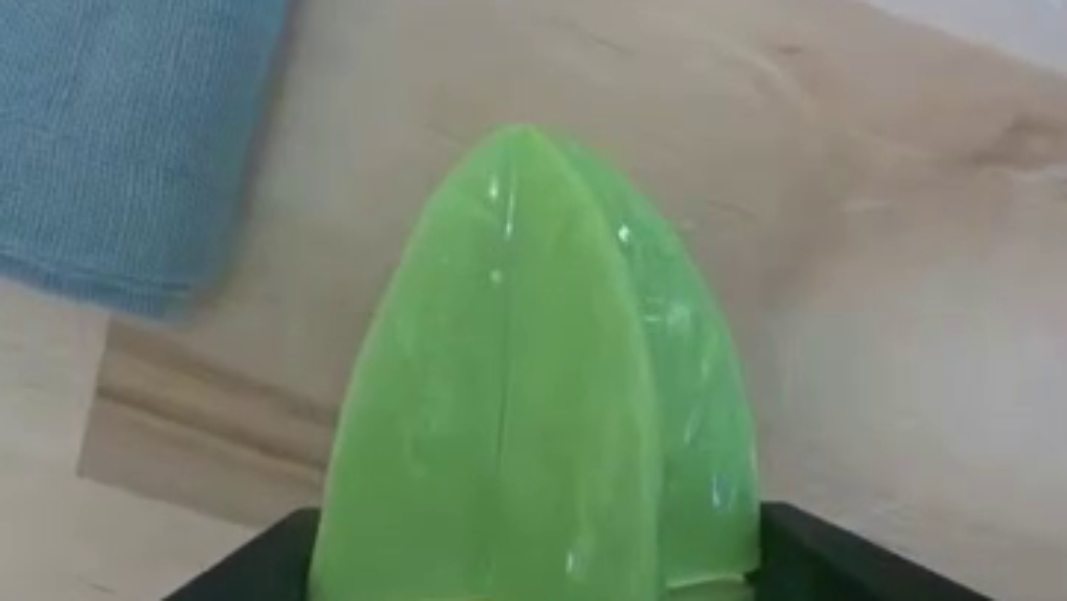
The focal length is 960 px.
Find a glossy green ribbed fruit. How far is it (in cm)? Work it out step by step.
Pixel: (532, 534)
Opposite edges: (328, 479), (755, 552)
Apparent size = sqrt((755 - 328)**2 + (552 - 479)**2) = 433 px
Real size ~ 4.5 cm
Distance from the camera = focal length * real size / apparent size = 960 * 4.5 / 433 = 10.0 cm
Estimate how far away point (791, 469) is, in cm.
12.4
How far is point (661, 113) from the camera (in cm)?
11.2
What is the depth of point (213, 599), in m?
0.08
